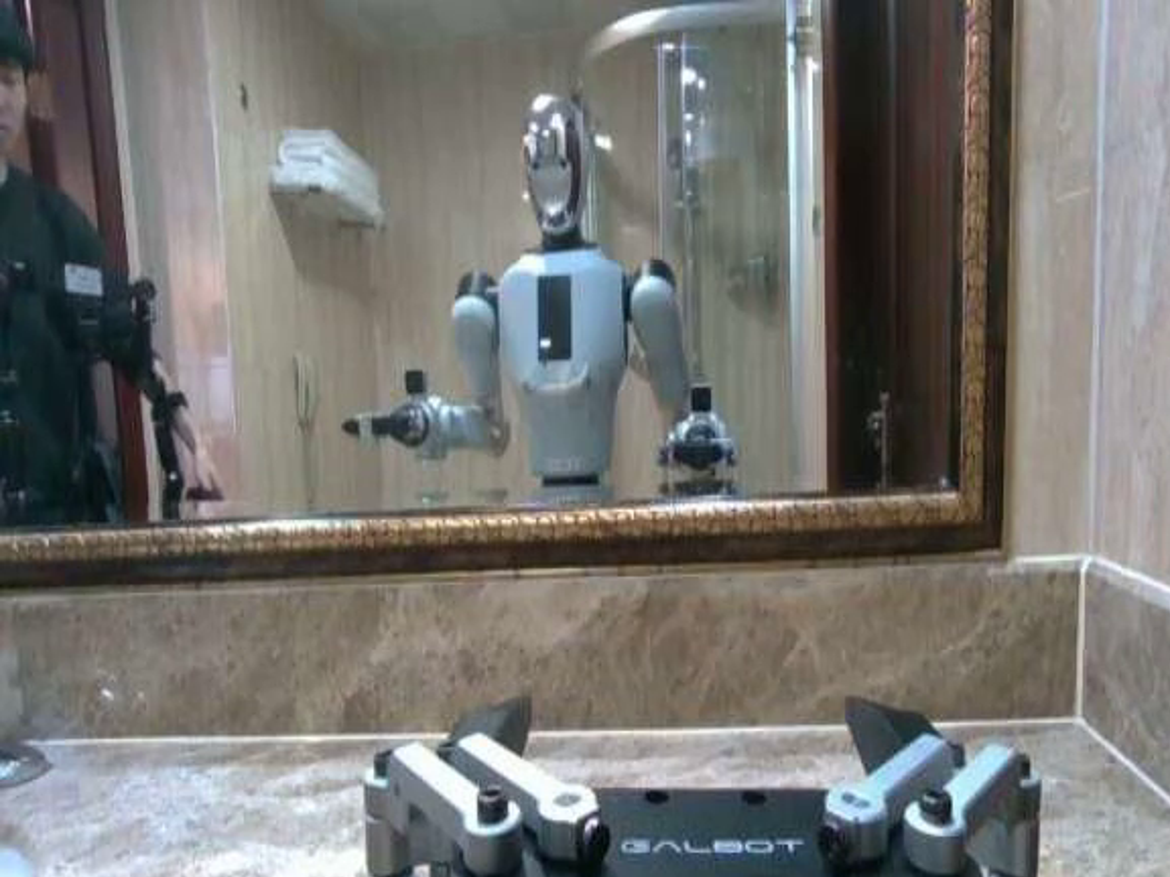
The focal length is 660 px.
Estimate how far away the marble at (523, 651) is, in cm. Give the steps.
Real size ~ 107.1 cm
Opposite edges: (19, 664), (1075, 638)
Size in the image = sqrt((1075 - 19)**2 + (664 - 638)**2) = 1056 px
Distance = focal length * real size / size in the image = 660 * 107.1 / 1056 = 66.9 cm
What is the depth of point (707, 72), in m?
2.44
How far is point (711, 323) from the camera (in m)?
2.82
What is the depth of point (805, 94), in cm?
225.4
